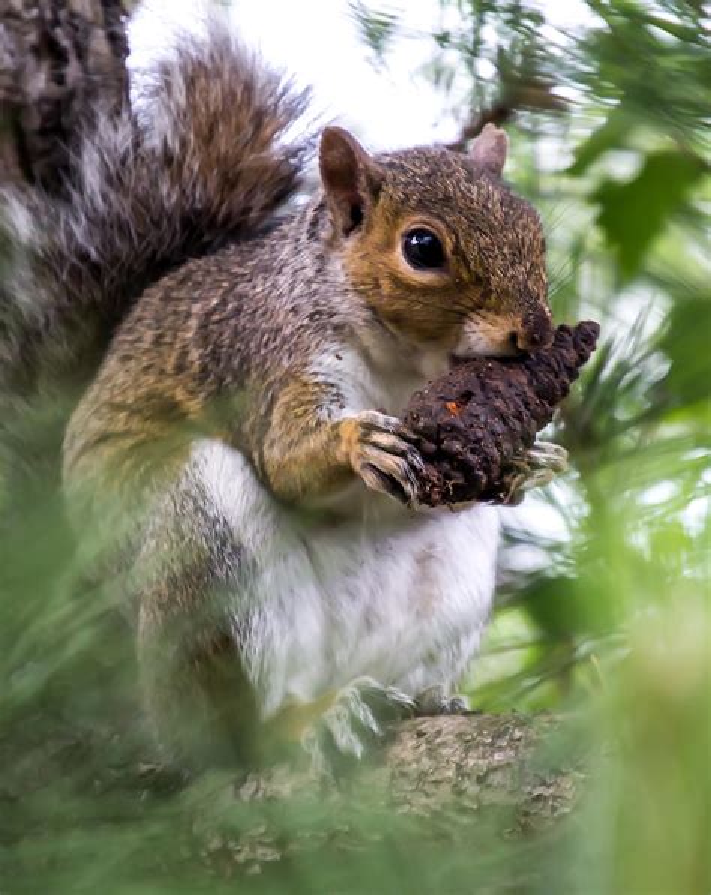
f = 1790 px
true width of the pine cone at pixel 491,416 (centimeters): 2.7
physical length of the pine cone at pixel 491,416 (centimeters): 5.9
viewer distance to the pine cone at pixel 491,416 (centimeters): 43.0
